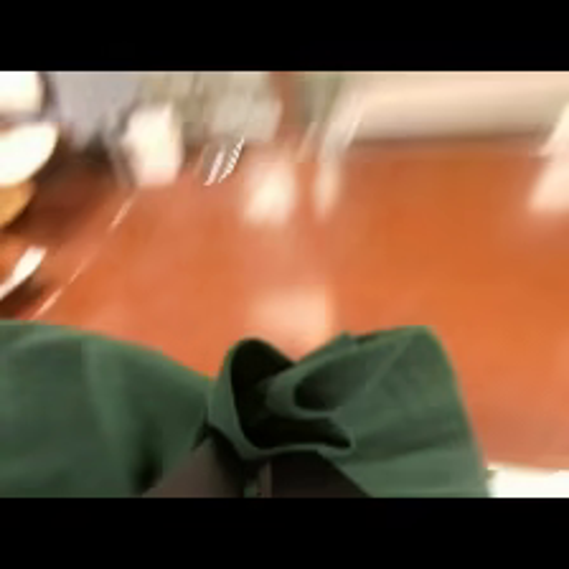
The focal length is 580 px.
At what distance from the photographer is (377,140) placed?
1.234 m
